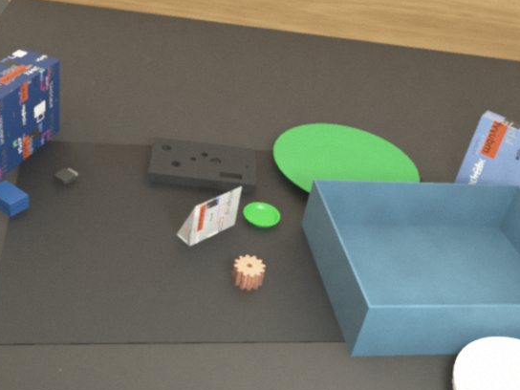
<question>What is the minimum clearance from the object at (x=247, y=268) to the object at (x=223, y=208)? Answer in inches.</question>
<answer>2.7 inches</answer>
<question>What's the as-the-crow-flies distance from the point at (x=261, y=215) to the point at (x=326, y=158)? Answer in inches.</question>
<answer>7.9 inches</answer>
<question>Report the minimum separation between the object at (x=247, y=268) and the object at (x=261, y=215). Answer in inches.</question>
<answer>3.3 inches</answer>
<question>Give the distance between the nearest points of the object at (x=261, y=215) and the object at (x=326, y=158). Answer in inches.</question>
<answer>2.5 inches</answer>
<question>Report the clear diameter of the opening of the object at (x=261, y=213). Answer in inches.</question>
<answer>1.8 inches</answer>
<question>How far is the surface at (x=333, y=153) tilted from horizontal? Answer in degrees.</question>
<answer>0 deg</answer>
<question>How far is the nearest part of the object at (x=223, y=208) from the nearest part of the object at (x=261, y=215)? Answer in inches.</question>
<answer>0.7 inches</answer>
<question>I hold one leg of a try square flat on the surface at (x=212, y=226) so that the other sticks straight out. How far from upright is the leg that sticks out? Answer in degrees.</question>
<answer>90 deg</answer>
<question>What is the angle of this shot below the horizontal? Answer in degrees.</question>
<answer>36 deg</answer>
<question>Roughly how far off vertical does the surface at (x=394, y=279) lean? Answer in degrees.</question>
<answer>90 deg</answer>
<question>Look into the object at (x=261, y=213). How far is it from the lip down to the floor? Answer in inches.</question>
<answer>0.2 inches</answer>
